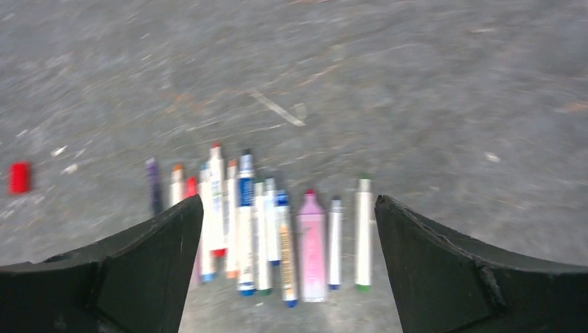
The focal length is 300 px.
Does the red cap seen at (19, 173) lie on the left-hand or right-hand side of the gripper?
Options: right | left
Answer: left
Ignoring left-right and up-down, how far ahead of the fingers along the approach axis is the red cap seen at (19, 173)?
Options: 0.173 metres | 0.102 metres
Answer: 0.102 metres
